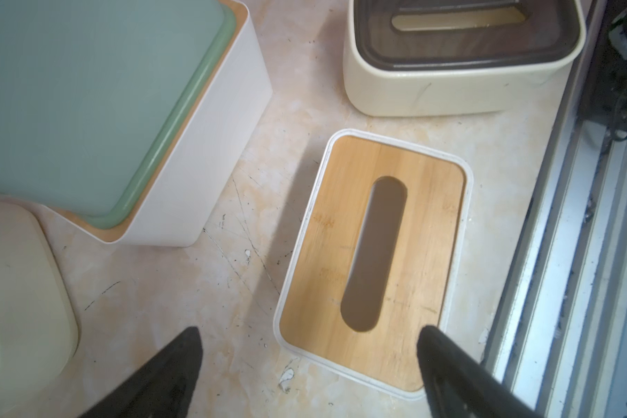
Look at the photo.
Query: Is the gap between the fingertips and the wood-lidded box at (x=373, y=260) smaller than 60 millimeters? Yes or no?
Result: no
